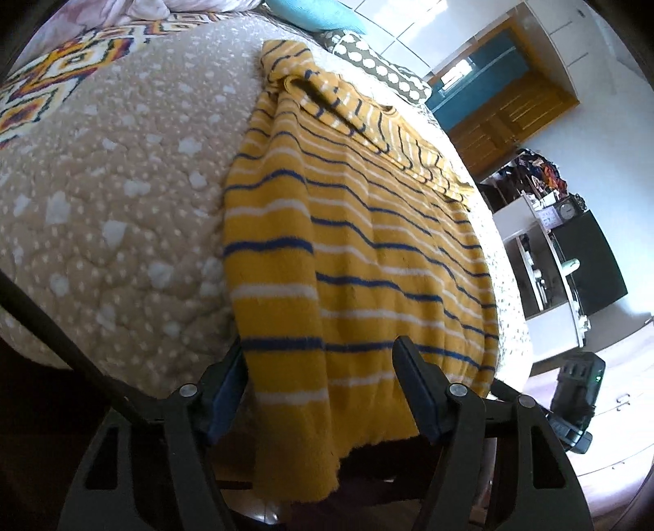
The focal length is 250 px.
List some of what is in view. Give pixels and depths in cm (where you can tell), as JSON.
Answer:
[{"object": "clock", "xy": [565, 210]}, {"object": "beige quilt", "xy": [122, 184], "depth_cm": 9.2}, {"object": "dotted pillow", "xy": [379, 65], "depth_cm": 59.0}, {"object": "patterned blanket", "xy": [36, 94]}, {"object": "yellow sweater", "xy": [368, 228], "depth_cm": 19.0}, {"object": "teal pillow", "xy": [314, 14]}]

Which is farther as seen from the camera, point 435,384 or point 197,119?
point 197,119

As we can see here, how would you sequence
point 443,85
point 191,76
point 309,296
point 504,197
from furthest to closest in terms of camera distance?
point 443,85 > point 504,197 > point 191,76 > point 309,296

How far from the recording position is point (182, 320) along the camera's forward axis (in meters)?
0.098

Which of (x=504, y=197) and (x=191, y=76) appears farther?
(x=504, y=197)

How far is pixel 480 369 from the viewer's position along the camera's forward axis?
0.236 m

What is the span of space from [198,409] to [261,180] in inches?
4.49

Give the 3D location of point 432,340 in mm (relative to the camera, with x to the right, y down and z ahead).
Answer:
(86, 53, 184)

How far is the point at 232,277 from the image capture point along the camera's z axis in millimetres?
102

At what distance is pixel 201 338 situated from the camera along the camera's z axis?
3.94 inches

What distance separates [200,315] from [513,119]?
10.832 feet

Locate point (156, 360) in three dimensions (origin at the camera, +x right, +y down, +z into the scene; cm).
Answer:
(-7.2, 3.7, 8.6)

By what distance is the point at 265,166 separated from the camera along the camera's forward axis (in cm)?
13.2

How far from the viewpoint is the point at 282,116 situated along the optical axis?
16.0 cm

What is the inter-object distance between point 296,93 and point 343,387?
10.51 inches

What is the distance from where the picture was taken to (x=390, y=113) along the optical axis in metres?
0.404

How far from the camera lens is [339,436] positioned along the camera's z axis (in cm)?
10.6

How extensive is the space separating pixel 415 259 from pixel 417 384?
128 mm
